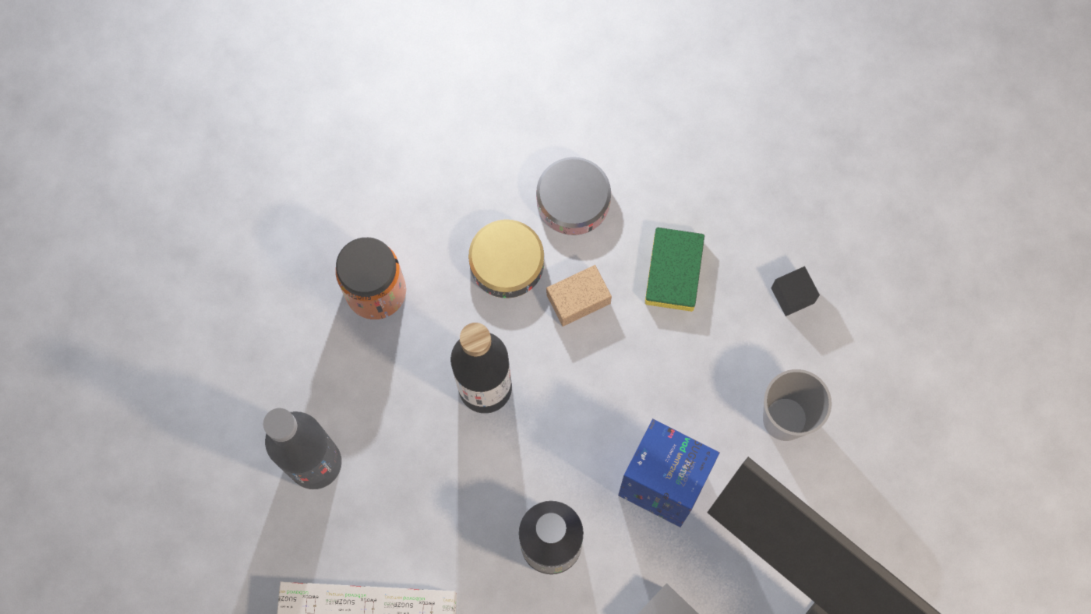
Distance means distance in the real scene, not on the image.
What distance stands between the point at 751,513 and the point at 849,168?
515 millimetres

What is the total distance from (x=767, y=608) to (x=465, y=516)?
0.341 metres

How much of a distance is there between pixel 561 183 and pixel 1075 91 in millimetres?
617

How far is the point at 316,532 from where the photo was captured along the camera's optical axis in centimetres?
169.3

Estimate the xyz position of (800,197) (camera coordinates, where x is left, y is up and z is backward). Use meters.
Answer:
(-0.294, 0.126, -1.790)

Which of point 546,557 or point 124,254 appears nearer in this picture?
point 546,557

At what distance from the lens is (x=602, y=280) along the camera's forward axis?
1.730m

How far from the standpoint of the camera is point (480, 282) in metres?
1.735

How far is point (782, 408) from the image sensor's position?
67.80 inches

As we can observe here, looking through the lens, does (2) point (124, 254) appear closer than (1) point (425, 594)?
No

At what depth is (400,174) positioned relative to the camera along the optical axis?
1800mm

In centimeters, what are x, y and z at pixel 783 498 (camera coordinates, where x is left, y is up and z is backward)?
(-20.1, -16.1, -131.1)

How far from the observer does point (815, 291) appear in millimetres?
1723

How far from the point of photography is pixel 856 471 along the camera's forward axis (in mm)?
1708

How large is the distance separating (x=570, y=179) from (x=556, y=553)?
436 mm

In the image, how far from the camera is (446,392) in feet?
5.686

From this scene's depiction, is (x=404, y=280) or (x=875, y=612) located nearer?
(x=875, y=612)
